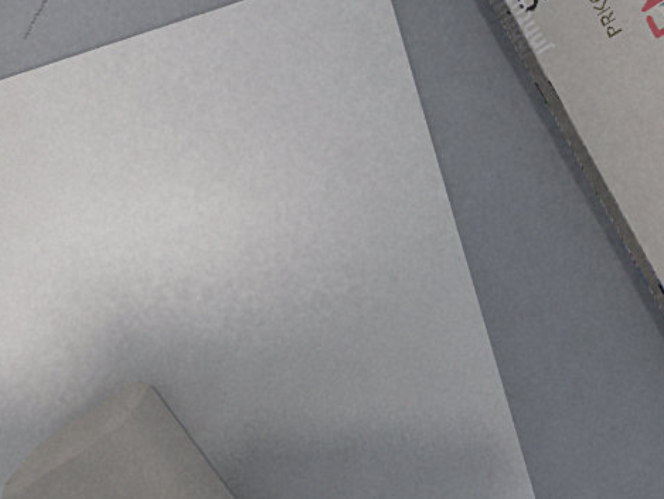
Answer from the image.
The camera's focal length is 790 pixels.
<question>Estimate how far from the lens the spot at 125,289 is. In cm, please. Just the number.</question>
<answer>13.0</answer>
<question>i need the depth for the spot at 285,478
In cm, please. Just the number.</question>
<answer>13.6</answer>
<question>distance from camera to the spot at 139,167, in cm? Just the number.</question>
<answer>12.6</answer>
